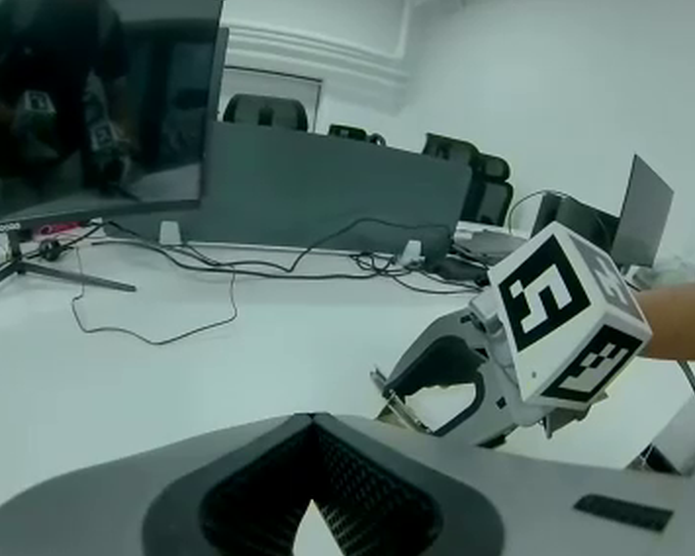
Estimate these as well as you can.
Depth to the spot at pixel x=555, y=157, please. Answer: 1775 millimeters
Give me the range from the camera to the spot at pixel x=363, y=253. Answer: 696 millimeters
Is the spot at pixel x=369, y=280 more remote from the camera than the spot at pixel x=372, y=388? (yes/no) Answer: Yes
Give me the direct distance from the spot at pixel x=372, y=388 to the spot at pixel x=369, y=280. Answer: 290 millimeters
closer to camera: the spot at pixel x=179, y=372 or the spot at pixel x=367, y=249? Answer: The spot at pixel x=179, y=372
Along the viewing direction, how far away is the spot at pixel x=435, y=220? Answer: 718 millimeters
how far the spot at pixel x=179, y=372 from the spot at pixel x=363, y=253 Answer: 501 millimeters
